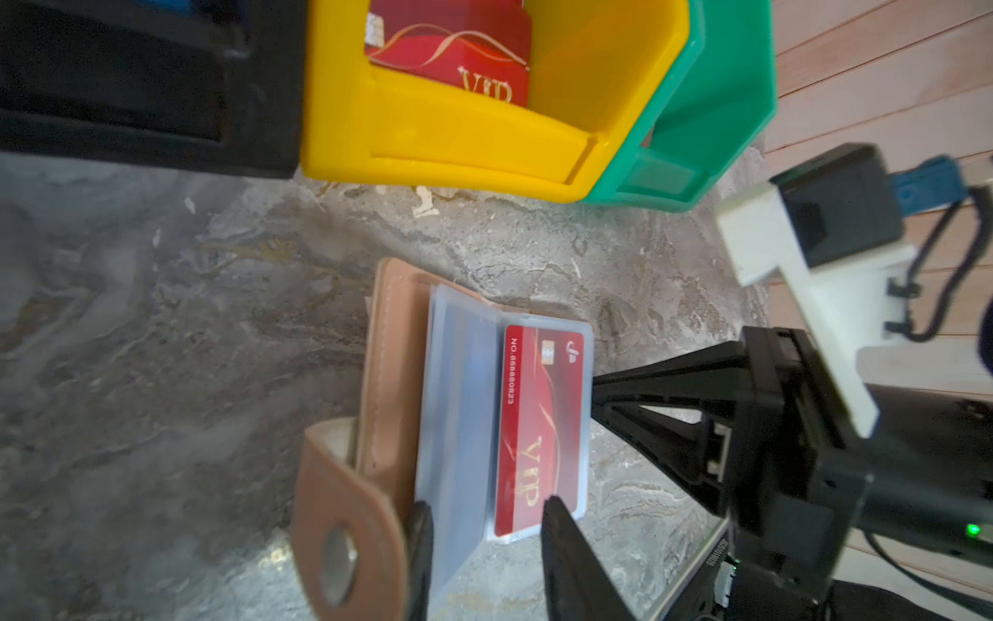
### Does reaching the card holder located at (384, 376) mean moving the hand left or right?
Aligning the TCP with the card holder located at (384, 376) requires a shift to the left.

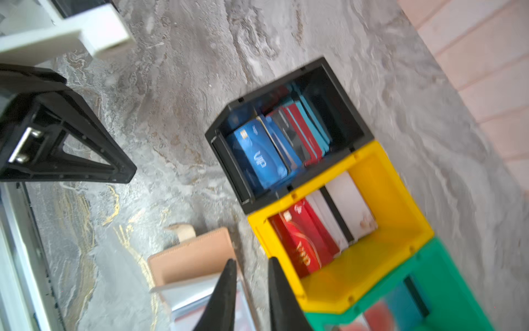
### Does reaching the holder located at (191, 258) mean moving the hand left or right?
Aligning the TCP with the holder located at (191, 258) requires a shift to the left.

